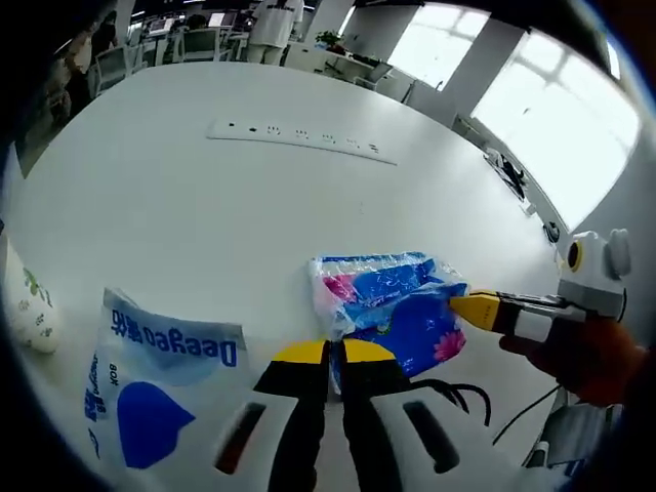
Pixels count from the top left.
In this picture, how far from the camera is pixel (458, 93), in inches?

Around 77.2 inches

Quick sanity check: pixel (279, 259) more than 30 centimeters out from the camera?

No

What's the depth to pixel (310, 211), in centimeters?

Around 20.0 centimeters

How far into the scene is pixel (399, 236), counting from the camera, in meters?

Around 0.227 meters

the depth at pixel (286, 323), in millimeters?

Around 135 millimeters

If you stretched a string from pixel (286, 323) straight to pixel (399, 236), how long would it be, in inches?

Around 5.9 inches

